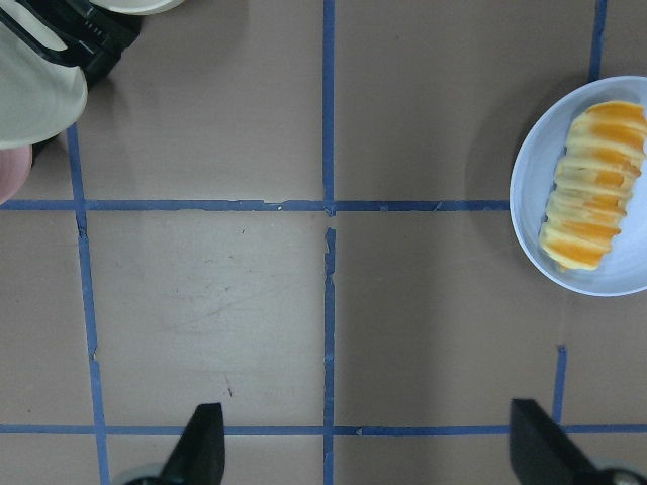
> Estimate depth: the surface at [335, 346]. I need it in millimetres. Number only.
481
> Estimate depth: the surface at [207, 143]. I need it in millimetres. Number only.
442
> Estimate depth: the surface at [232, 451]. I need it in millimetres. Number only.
503
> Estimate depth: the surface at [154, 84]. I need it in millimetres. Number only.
431
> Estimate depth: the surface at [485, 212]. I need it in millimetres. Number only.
456
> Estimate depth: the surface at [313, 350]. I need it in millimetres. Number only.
482
